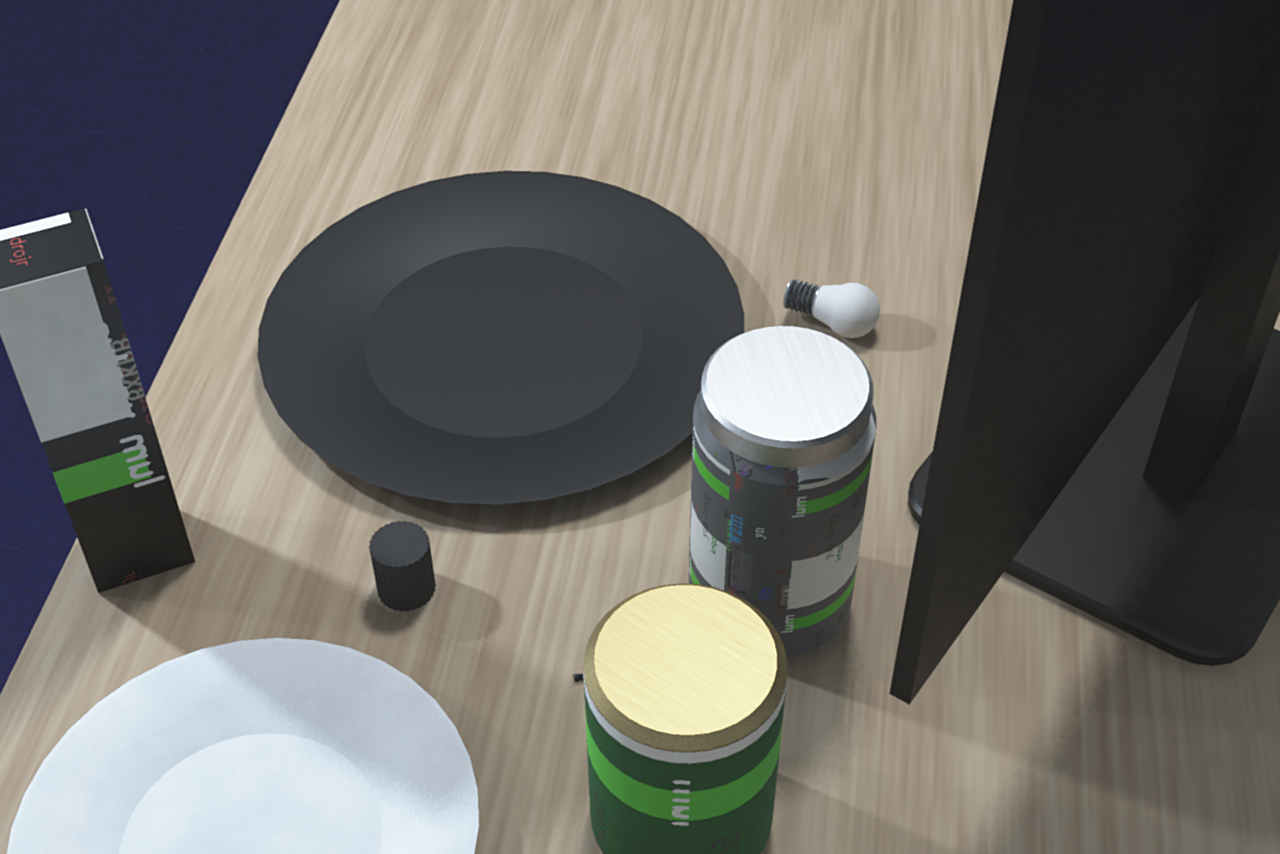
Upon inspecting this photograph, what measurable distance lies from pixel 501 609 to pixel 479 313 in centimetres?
19.4

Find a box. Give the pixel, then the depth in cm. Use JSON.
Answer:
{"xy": [88, 400], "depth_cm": 69.7}

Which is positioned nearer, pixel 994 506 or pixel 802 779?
pixel 994 506

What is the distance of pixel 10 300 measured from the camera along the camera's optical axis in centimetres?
64.9

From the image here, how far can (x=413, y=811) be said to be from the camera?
686 mm

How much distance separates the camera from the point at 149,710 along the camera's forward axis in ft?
2.350

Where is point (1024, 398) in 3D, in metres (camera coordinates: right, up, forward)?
(0.122, 0.009, 0.539)

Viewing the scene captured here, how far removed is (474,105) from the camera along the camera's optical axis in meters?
1.032

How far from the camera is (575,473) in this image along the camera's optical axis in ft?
2.649

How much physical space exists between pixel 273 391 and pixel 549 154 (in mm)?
247

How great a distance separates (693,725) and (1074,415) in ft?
0.582

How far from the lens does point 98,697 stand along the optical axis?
2.417 ft

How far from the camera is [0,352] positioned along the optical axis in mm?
1879

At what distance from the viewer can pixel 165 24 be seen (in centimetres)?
232.2

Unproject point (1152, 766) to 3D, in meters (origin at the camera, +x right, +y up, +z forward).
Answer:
(0.214, -0.142, 0.711)

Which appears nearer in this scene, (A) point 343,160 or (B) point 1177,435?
(B) point 1177,435

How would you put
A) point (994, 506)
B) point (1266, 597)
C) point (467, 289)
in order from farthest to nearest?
point (467, 289), point (1266, 597), point (994, 506)

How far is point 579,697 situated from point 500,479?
12.2 cm

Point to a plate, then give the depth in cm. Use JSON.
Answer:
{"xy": [497, 336], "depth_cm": 88.6}
